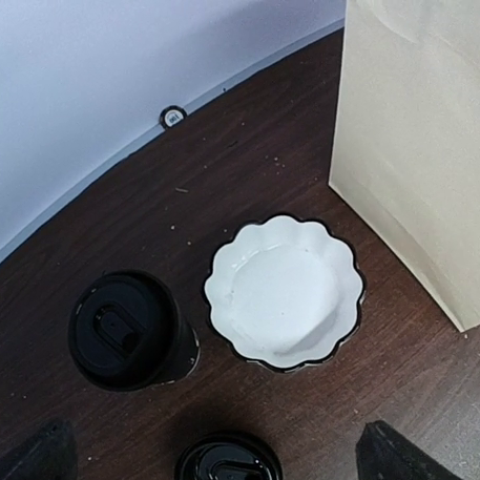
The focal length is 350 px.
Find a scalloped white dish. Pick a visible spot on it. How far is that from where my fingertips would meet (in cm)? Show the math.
Where the fingertips would meet: at (218, 445), depth ≈ 9.3 cm
Scalloped white dish: at (285, 284), depth ≈ 33.0 cm
Forward = object depth - fingertip depth = 33.0 - 9.3 = 23.7 cm
Right of the fingertips ≈ 6.6 cm
Down from the fingertips ≈ -3.3 cm
Distance = sqrt(forward^2 + right^2 + down^2) = sqrt(23.7^2 + 6.6^2 + (-3.3)^2) = 24.8 cm
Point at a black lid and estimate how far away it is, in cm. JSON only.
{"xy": [229, 467], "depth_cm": 26.3}
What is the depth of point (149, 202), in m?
0.411
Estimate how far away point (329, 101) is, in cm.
41.6
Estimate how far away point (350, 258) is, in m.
0.292
